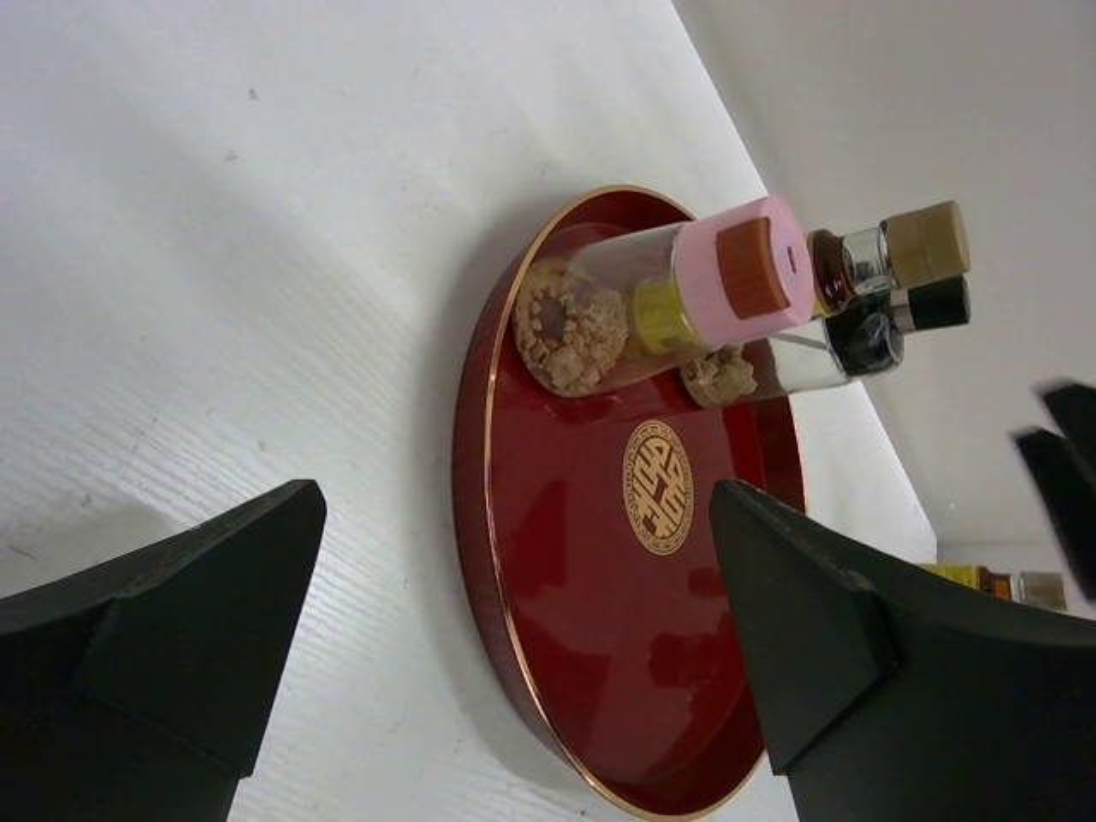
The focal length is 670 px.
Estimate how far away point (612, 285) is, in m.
0.250
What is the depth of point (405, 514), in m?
0.227
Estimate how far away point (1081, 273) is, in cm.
54.4
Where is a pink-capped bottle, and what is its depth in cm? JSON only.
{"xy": [619, 312], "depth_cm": 24.9}
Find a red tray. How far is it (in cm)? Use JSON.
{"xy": [603, 615], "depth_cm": 29.8}
